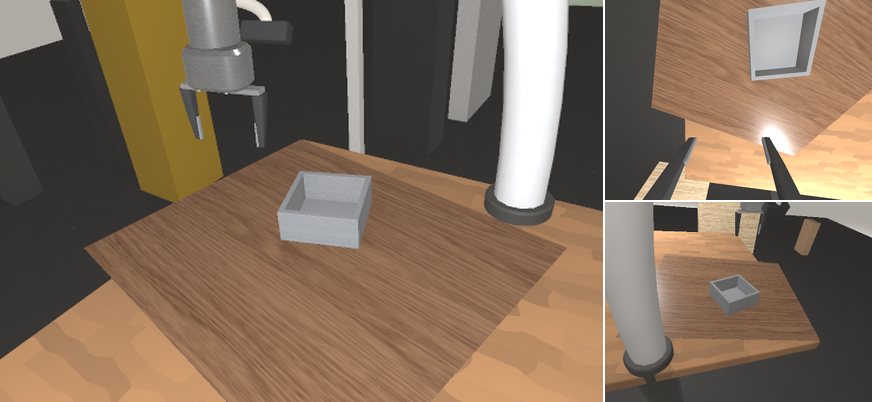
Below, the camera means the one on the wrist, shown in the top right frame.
Q1. Can you tell how far the tray seen at (783, 39) is from the camera in centimeters?
A1. Approximately 21.3 cm.

Q2. In this picture, how far from the camera is pixel (796, 166) in centimeters?
A2. Approximately 42.7 cm.

Q3. Please compute the straight-line distance between the tray seen at (783, 39) and pixel (648, 150). Use centimeters.
A3. Approximately 203.5 cm.

Q4. From the camera's point of view, how much farther is pixel (648, 150) than pixel (806, 188) in centimeters?
A4. Approximately 98.0 cm.

Q5. From where this photo was taken, how far away is pixel (800, 159) in centimeters?
A5. Approximately 40.3 cm.

Q6. Please tell me the depth of pixel (786, 91) as seen from the camera. Use centimeters.
A6. Approximately 27.0 cm.

